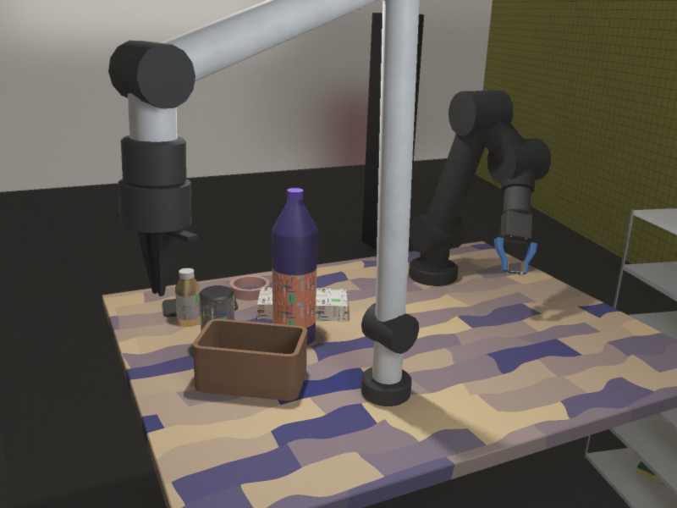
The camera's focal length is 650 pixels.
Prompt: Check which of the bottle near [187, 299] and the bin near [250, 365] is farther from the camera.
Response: the bottle

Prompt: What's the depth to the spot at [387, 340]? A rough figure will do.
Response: 4 ft

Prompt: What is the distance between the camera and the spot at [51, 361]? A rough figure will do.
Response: 9 ft

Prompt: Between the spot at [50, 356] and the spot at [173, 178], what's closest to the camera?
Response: the spot at [173, 178]

